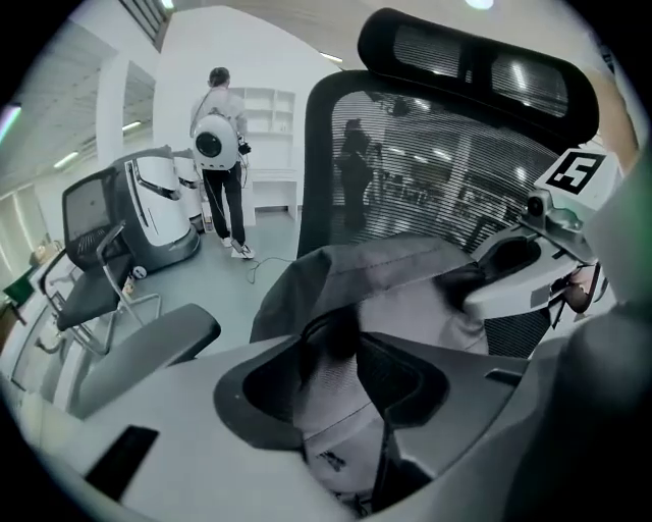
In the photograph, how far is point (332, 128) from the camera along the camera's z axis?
0.631 ft

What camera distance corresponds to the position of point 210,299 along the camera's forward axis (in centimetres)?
92.4

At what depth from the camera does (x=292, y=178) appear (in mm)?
1866

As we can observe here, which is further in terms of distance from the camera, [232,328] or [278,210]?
[278,210]

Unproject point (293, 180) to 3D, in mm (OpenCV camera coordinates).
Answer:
(-437, -1051, 1887)

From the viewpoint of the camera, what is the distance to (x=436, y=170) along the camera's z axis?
0.519ft

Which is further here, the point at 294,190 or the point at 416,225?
the point at 294,190

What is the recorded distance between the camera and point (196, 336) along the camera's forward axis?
145mm

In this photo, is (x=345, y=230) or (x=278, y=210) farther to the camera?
(x=278, y=210)

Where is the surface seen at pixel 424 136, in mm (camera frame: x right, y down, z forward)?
(130, -165, 151)

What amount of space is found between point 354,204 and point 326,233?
61 millimetres

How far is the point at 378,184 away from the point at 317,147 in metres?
0.11

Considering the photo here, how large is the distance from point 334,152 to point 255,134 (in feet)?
7.74

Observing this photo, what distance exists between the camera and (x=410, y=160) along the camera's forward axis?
0.558 feet

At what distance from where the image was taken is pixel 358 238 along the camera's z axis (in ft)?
0.76

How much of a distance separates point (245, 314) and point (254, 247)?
829mm

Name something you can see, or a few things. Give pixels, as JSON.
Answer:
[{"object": "bag", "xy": [392, 275]}]

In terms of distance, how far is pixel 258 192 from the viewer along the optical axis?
6.874 ft
